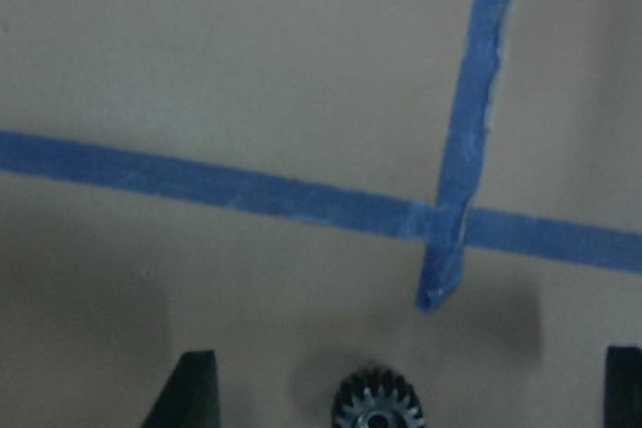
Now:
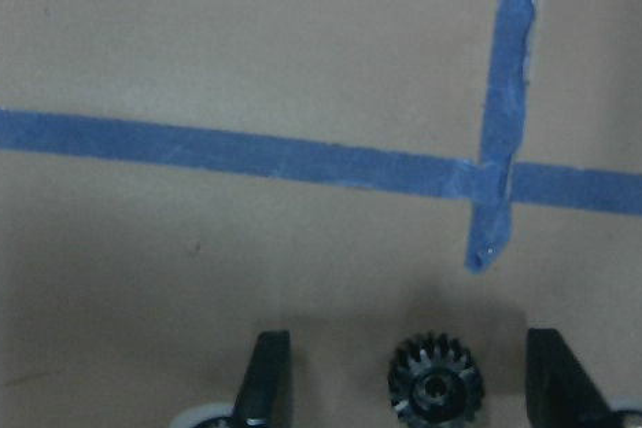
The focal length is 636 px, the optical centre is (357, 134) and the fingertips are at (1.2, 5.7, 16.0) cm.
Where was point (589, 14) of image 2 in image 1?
[552, 68]
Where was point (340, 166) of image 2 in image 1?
[297, 201]
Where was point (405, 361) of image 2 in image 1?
[349, 397]
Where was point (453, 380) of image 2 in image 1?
[395, 419]
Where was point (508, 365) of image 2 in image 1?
[450, 406]
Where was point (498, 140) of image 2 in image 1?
[455, 185]
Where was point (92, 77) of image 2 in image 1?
[49, 97]
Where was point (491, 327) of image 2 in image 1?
[437, 367]
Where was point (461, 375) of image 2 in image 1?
[404, 414]
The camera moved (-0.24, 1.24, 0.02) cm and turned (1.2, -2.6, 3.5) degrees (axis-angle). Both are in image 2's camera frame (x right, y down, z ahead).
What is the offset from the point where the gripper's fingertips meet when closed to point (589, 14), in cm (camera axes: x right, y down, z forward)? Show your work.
Same point in image 1: (552, 68)
Lens distortion: small
With the camera's turn undone = (552, 68) rotated by (-1.2, 2.6, -3.5) degrees = (579, 68)
Disparity in y = 68 - 14 = 54 px
Pixels from centre = 68 - 134 = -66 px
Depth = (focal length * move down - pixels from centre * move ahead) / disparity = (636 * 1.24 - (-66) * 0.02) / 54 = (788.64 - (-1.32)) / 54 = 789.96 / 54 = 14.6 cm
Right of the camera = (x - centre x) * depth / focal length = (589 - 357) * 14.6 / 636 = 5.3 cm
Down from the camera = (y - centre y) * depth / focal length = (14 - 134) * 14.6 / 636 = -2.8 cm
From the fingertips = (right, down, depth) - fingertips = (5.3, -2.8, 14.6) - (1.2, 5.7, 16.0) = (4.1, -8.5, -1.4) cm
Would the fingertips close on that exact spot? no
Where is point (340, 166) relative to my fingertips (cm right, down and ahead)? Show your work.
Same point in image 1: (297, 201)
Lens distortion: small
With the camera's turn undone = (297, 201) rotated by (-1.2, 2.6, -3.5) degrees = (330, 217)
Disparity in y = 217 - 166 = 51 px
Pixels from centre = 217 - 134 = 83 px
Depth = (focal length * move down - pixels from centre * move ahead) / disparity = (636 * 1.24 - 83 * 0.02) / 51 = (788.64 - 1.66) / 51 = 786.98 / 51 = 15.4 cm
Right of the camera = (x - centre x) * depth / focal length = (340 - 357) * 15.4 / 636 = -0.4 cm
Down from the camera = (y - centre y) * depth / focal length = (166 - 134) * 15.4 / 636 = 0.8 cm
From the fingertips = (right, down, depth) - fingertips = (-0.4, 0.8, 15.4) - (1.2, 5.7, 16.0) = (-1.6, -4.9, -0.6) cm
Would the fingertips close on that exact spot? no
